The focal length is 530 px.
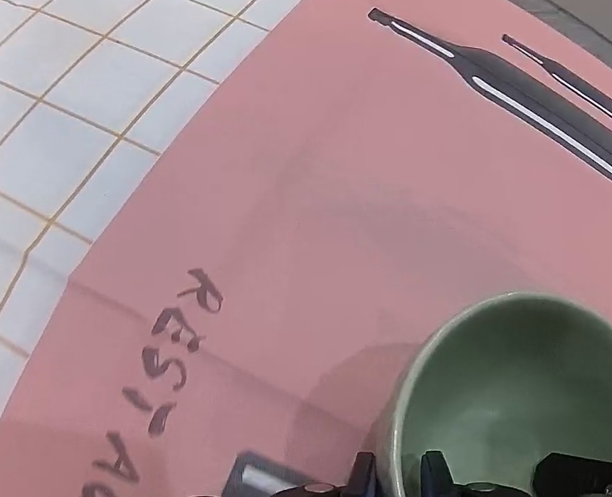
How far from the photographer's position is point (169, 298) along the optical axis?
189 mm

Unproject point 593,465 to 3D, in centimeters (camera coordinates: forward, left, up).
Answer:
(13.9, -8.9, -6.7)

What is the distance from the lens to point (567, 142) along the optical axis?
0.28 m

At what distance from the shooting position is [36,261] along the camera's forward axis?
0.607 feet

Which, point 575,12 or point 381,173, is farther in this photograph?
point 575,12

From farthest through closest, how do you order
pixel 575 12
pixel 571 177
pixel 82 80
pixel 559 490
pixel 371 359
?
pixel 575 12, pixel 571 177, pixel 82 80, pixel 371 359, pixel 559 490

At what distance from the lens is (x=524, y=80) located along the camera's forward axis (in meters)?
0.30

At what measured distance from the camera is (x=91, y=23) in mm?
245

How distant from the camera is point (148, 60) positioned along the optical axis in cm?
23.9

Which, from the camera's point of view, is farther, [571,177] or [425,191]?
[571,177]

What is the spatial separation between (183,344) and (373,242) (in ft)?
0.29

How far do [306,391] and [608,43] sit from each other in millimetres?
1390

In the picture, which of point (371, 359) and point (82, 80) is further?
point (82, 80)

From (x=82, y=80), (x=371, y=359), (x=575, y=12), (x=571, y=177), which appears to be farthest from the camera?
(x=575, y=12)

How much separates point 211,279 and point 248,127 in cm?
7.4

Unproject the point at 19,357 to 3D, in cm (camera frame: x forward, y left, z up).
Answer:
(16.8, 10.4, -3.4)

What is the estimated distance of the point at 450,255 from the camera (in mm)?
225

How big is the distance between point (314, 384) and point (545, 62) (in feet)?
0.87

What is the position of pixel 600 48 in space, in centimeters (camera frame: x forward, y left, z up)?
(114.3, -71.1, 54.6)

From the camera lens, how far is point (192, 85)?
23.7 centimetres

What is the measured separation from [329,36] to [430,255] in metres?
0.14

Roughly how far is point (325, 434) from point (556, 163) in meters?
0.20

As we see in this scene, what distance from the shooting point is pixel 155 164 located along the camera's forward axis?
214mm
